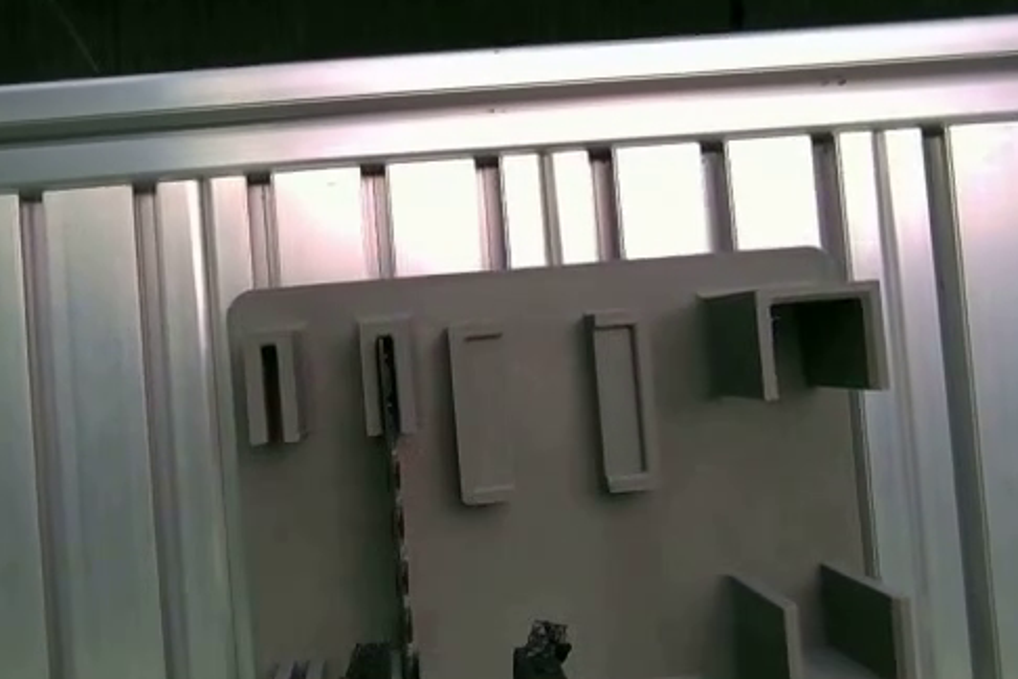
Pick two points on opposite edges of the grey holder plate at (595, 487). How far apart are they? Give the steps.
Physical size ≈ 20.9 cm
Edges: (247, 559), (859, 515)
Apparent size = √((859 − 247)² + (559 − 515)²) = 614 px
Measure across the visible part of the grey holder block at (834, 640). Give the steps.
Physical size ≈ 5.2 cm
Edges: (737, 652), (912, 632)
Apparent size = √((912 − 737)² + (652 − 632)²) = 176 px
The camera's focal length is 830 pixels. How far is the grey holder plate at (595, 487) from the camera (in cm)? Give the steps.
Distance = focal length × physical size / apparent size = 830 × 20.9 / 614 = 28.3 cm
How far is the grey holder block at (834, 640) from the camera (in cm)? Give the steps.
Distance = focal length × physical size / apparent size = 830 × 5.2 / 176 = 24.5 cm
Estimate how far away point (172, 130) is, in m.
0.29
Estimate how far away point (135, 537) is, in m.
0.28
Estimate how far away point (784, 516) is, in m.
0.28
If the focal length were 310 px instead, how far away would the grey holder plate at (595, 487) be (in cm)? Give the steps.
Distance = focal length × physical size / apparent size = 310 × 20.9 / 614 = 10.6 cm
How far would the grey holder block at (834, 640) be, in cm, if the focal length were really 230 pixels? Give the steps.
Distance = focal length × physical size / apparent size = 230 × 5.2 / 176 = 6.8 cm
